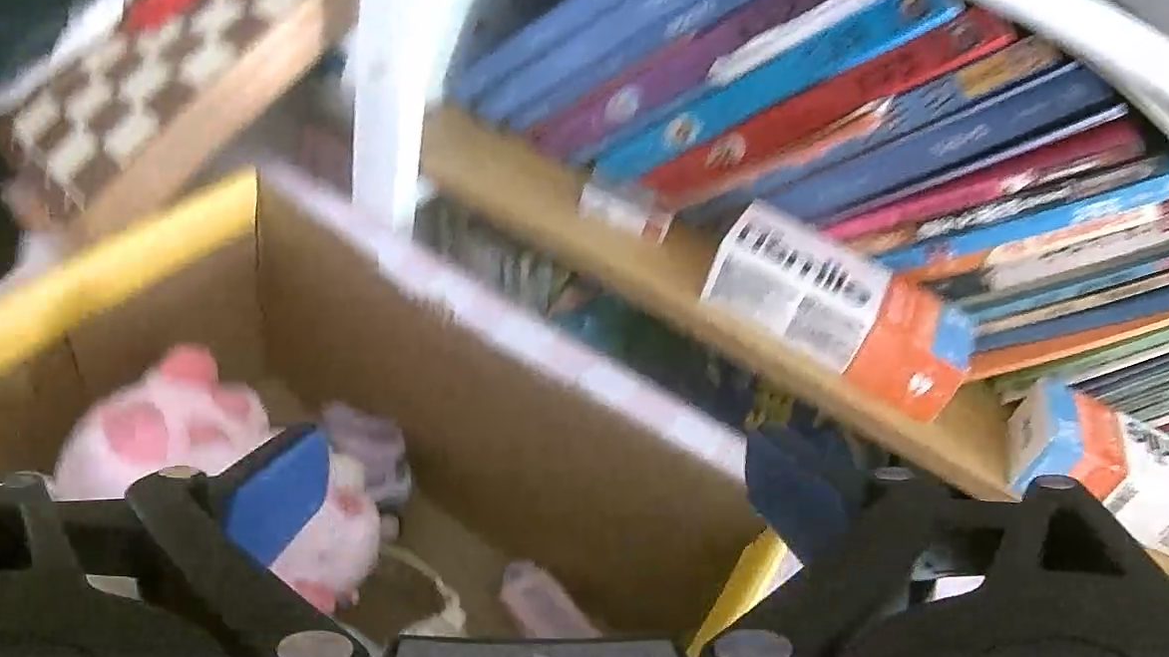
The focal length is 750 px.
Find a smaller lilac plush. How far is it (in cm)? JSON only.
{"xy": [364, 441], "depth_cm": 27.4}
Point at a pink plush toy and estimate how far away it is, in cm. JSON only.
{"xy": [199, 441], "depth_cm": 19.8}
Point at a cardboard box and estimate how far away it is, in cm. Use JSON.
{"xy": [499, 391], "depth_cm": 24.3}
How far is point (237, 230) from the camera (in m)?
0.284
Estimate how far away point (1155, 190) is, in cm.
26.5
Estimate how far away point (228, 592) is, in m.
0.062
